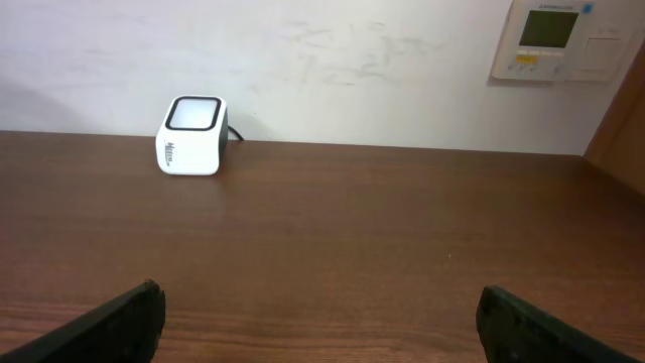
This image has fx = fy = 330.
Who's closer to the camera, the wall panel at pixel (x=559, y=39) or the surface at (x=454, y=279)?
That's the surface at (x=454, y=279).
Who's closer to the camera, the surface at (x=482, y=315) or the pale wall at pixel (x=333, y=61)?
That's the surface at (x=482, y=315).
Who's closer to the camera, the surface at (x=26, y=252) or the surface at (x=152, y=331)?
That's the surface at (x=152, y=331).
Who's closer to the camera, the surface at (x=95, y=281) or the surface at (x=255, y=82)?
That's the surface at (x=95, y=281).
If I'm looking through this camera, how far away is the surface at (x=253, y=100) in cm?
Maybe 59.1cm.
